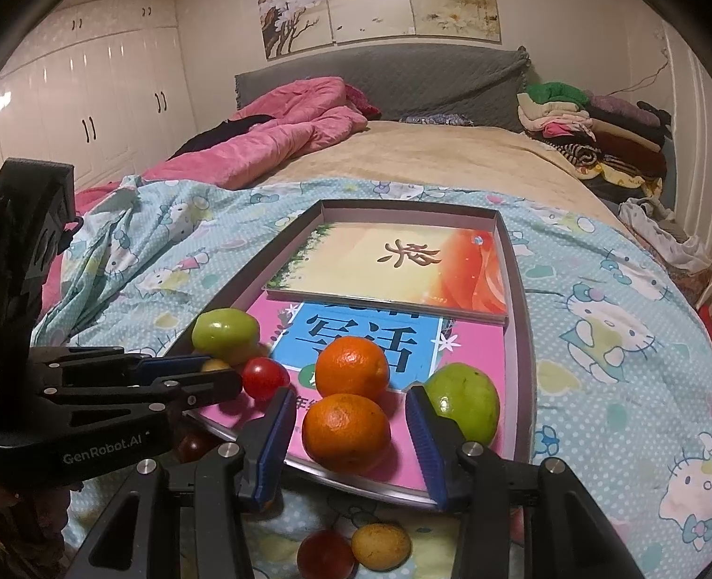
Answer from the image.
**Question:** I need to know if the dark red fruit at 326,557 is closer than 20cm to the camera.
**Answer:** yes

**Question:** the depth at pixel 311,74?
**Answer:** 165cm

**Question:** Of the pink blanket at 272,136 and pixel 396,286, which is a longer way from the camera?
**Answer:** the pink blanket at 272,136

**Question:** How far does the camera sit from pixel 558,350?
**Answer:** 16cm

